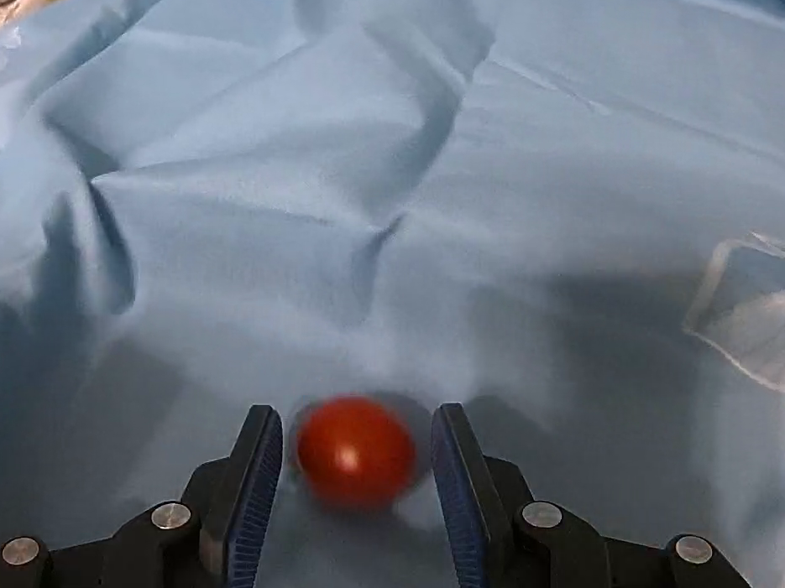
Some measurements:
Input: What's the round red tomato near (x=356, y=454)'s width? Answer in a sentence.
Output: The round red tomato near (x=356, y=454) measures 27 millimeters across.
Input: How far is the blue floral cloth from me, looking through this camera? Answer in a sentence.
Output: Looking through the camera, the blue floral cloth is about 176 millimeters away.
